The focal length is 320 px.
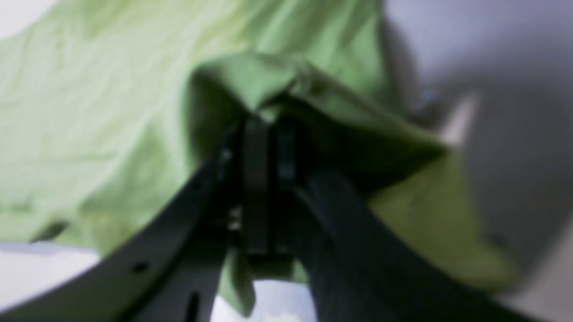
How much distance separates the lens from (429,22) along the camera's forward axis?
0.536 feet

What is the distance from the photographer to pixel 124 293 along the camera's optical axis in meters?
0.050

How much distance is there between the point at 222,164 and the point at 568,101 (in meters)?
0.144

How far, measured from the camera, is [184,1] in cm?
23.0

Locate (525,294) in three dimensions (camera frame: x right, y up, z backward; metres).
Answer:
(0.094, -0.052, -0.132)

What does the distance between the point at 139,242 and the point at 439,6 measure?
0.173 m

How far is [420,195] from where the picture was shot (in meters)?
0.140

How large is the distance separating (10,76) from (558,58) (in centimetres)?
42.6

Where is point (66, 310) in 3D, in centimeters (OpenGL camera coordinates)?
(-3.3, -2.3, -4.6)

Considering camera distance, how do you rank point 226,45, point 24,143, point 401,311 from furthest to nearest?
point 24,143 > point 226,45 > point 401,311

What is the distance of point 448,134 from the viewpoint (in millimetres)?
151

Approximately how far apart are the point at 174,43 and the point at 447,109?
18.3 cm

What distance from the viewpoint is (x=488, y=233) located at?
0.136 meters

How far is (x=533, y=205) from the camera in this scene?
0.136m

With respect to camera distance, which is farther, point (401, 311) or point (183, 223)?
point (183, 223)

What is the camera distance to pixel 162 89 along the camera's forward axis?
0.222m

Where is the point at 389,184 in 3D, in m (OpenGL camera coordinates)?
(0.045, -0.010, -0.143)

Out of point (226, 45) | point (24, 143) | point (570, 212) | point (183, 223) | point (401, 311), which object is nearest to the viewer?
point (401, 311)

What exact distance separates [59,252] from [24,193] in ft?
0.234

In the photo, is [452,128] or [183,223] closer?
[183,223]

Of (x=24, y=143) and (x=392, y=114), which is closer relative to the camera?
(x=392, y=114)

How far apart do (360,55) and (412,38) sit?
2.6 cm

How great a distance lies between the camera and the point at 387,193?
0.143 metres
